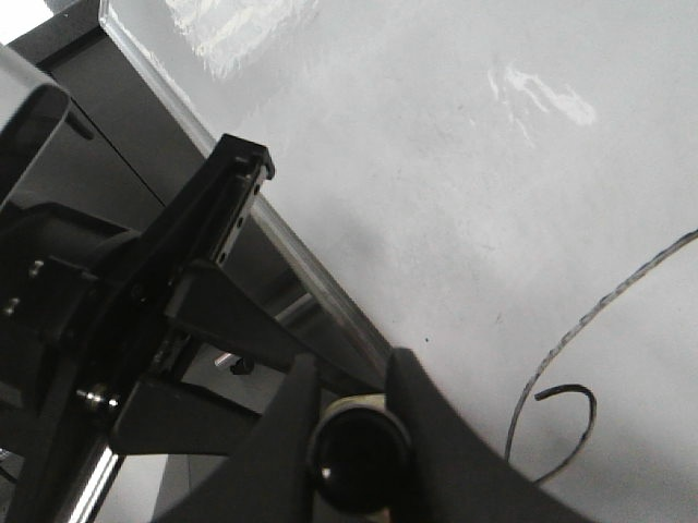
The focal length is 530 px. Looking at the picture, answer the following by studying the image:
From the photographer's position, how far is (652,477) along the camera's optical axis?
19.0 cm

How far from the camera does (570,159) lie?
206mm

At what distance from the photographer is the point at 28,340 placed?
6.17 inches

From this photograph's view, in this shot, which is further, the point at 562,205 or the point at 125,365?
the point at 562,205

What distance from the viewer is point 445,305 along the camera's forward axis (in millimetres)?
258

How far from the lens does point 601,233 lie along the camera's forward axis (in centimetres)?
19.9

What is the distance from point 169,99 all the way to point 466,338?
0.407 meters

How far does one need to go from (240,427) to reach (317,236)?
0.189 m

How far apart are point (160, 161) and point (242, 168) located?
85.3 cm

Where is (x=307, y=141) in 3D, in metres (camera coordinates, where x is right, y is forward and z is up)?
(-0.030, 0.349, 0.071)

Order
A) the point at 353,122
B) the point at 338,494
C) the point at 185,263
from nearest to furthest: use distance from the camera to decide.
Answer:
the point at 338,494
the point at 185,263
the point at 353,122

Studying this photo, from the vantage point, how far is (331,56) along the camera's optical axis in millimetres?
323

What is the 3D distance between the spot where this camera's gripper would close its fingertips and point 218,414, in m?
0.066

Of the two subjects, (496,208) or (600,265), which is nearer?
(600,265)

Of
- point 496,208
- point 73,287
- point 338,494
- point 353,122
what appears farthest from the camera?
point 353,122

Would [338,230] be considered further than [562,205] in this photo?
Yes

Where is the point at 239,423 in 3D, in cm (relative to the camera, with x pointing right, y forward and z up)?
(-3.5, 16.5, -5.3)

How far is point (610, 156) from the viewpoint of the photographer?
19.5 centimetres

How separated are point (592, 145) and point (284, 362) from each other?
0.137 m

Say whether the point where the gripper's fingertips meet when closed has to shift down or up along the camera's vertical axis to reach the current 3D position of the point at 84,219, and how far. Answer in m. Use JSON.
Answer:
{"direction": "up", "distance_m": 0.042}

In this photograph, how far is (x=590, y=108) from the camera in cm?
20.0

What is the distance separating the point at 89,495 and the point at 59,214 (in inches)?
3.38

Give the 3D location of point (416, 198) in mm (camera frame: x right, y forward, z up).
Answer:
(32, 269, 26)

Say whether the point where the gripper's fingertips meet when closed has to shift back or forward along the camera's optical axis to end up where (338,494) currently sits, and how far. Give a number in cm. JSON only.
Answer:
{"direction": "back", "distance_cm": 3.5}

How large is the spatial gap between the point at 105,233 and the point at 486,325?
0.160 meters

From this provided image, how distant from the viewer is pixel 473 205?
0.792ft

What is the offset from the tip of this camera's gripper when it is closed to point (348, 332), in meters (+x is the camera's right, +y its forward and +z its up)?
(-0.004, 0.196, -0.017)
